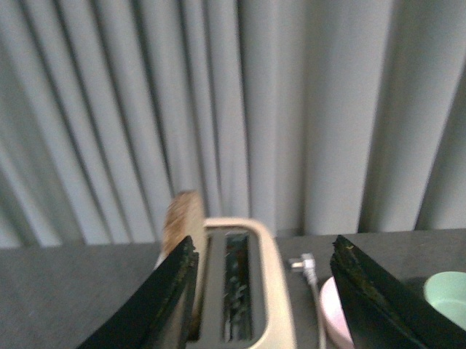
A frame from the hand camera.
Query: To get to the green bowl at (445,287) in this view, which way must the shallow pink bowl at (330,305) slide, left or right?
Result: right
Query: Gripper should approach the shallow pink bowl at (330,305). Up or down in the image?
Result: down
